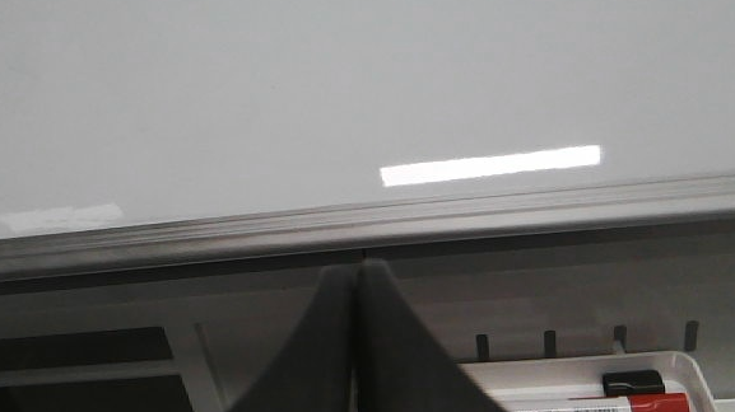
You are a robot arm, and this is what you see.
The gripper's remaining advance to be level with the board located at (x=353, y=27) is twenty-one centimetres.
